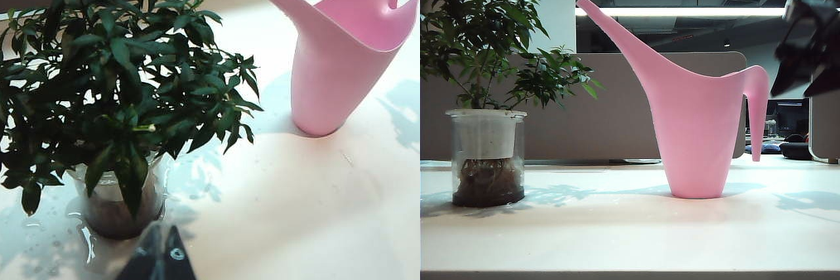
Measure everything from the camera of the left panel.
> Robot self-check: advance 10 cm in gripper direction; still short of the plant at column 105, row 88?
yes
> In the left-right direction, how far is the can at column 344, row 55 from the fingers (cm)?
right 17.3 cm
> Please tell me the depth of the can at column 344, row 55 as seen from the camera. I need it in cm.
44.3 cm
> From the wrist camera, does the plant at column 105, row 88 show up left or right of the gripper?
left
